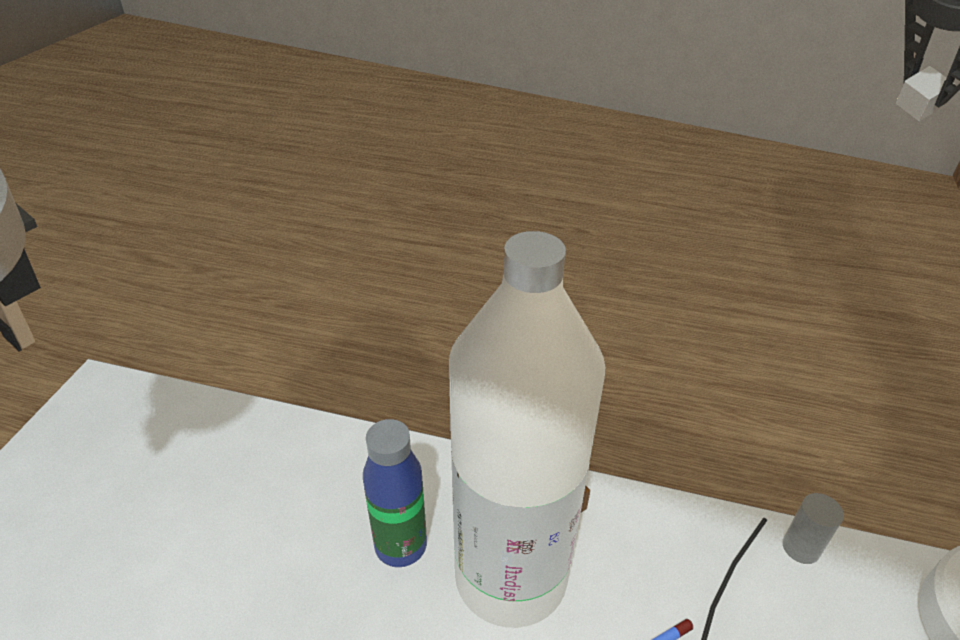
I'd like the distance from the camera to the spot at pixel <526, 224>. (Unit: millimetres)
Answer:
2389
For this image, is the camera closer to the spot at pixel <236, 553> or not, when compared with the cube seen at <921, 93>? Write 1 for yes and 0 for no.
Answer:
1
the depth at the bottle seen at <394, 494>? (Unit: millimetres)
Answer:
499
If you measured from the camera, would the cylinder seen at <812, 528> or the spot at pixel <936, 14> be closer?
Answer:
cylinder seen at <812, 528>
